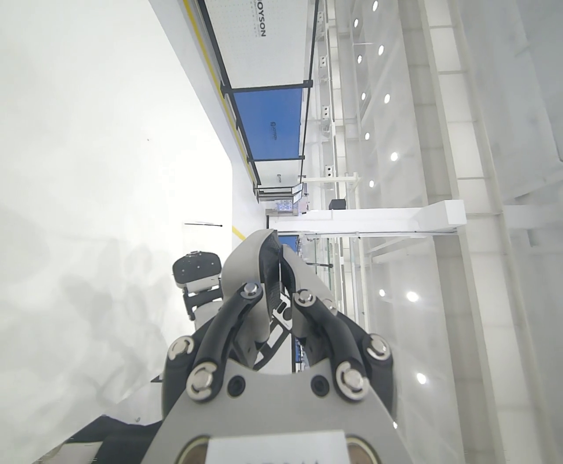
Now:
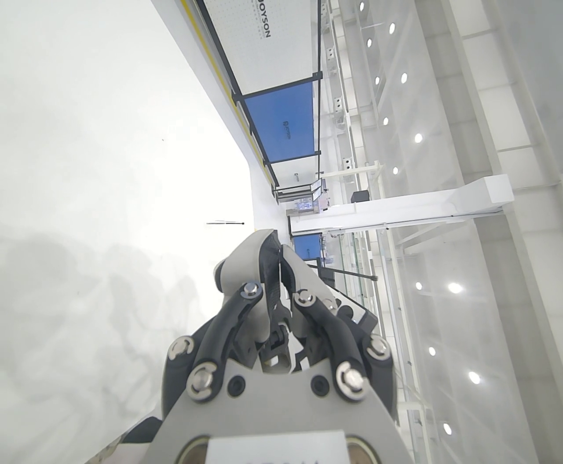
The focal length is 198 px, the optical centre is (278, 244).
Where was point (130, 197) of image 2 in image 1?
[111, 192]
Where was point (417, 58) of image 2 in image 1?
[400, 81]
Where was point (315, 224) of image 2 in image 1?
[293, 226]
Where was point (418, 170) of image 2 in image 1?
[390, 186]
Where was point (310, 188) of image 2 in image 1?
[291, 190]
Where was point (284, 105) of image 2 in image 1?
[273, 106]
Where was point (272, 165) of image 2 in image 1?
[256, 163]
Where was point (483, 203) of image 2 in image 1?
[441, 223]
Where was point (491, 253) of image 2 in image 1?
[445, 268]
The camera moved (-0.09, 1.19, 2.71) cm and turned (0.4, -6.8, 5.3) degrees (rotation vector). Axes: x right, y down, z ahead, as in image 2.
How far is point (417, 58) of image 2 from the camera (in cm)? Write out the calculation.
Match in image 1: (400, 81)
Lens distortion: too large to triangulate
Estimated depth ≈ 338.1 cm
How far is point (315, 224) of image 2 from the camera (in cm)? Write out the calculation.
Match in image 1: (293, 226)
Lens distortion: small
With the camera's turn undone = (293, 226) rotated by (-0.4, 6.8, -5.3) degrees = (315, 225)
Shift in y = 225 − 224 = 1 px, too small to triangulate
Estimated depth ≈ 401.3 cm
